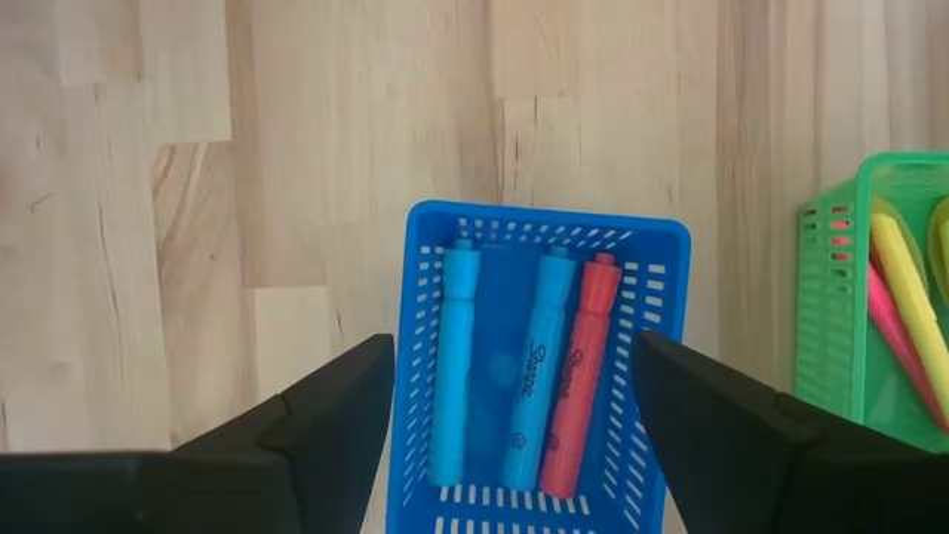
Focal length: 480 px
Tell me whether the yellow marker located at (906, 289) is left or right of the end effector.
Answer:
For the yellow marker located at (906, 289), it's right.
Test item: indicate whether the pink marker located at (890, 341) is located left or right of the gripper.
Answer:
Pretty sure it's right.
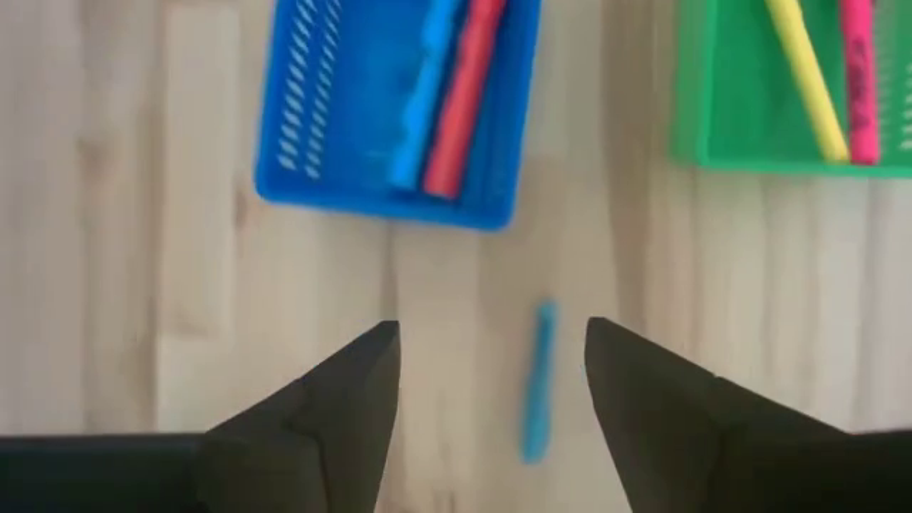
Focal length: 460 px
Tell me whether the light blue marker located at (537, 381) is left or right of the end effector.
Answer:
For the light blue marker located at (537, 381), it's right.
